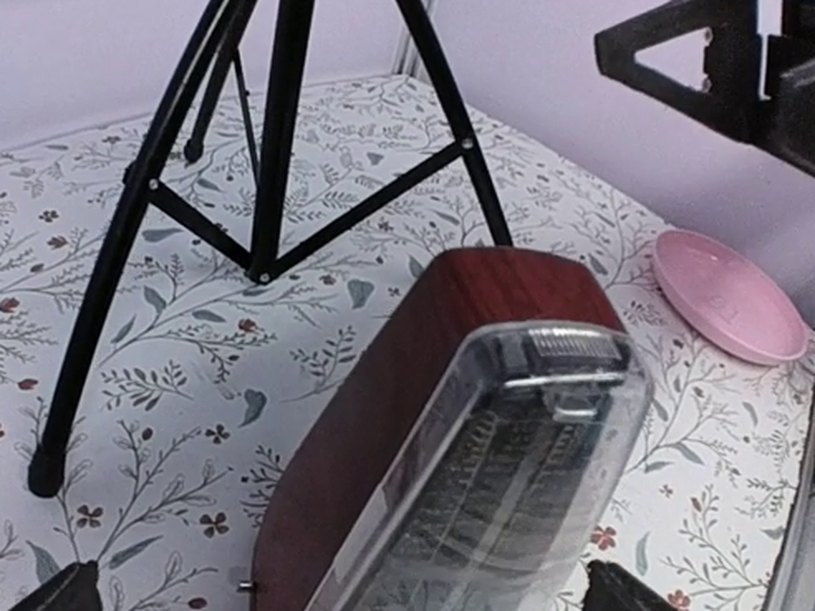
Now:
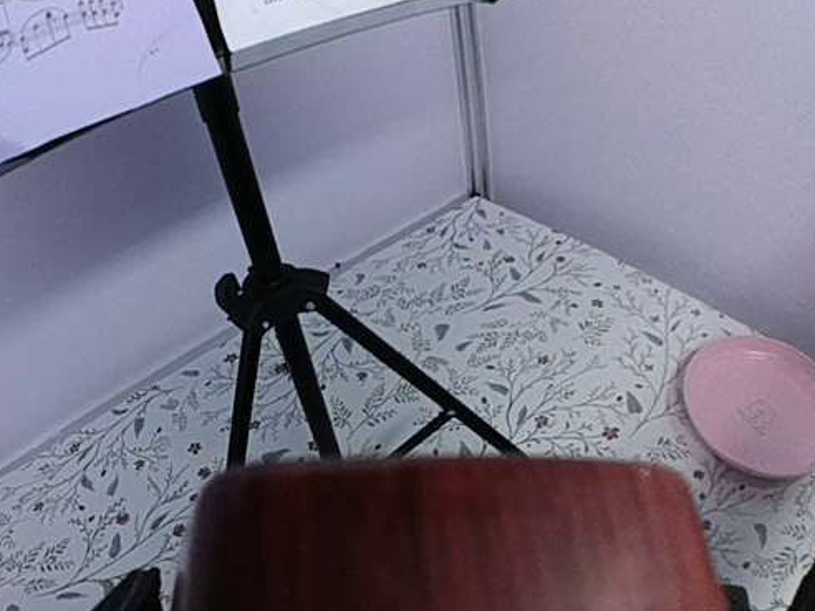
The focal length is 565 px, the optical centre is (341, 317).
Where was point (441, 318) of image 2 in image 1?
[373, 149]
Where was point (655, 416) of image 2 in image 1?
[622, 281]
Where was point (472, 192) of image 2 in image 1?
[399, 72]
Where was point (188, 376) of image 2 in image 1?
[52, 150]
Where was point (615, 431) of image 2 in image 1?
hidden
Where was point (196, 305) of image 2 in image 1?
[85, 73]
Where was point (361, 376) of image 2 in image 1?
hidden
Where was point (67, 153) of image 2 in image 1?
out of view
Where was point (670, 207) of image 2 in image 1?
[622, 112]
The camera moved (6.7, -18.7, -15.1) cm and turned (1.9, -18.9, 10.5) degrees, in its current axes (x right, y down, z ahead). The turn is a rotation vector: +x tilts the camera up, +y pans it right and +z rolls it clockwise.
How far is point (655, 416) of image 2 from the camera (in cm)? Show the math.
Same point in image 1: (622, 281)
Lens distortion: too large to triangulate
Depth by eye ≈ 53.4 cm
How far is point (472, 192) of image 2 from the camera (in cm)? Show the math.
Same point in image 1: (399, 72)
Lens distortion: too large to triangulate
Depth by eye ≈ 96.5 cm
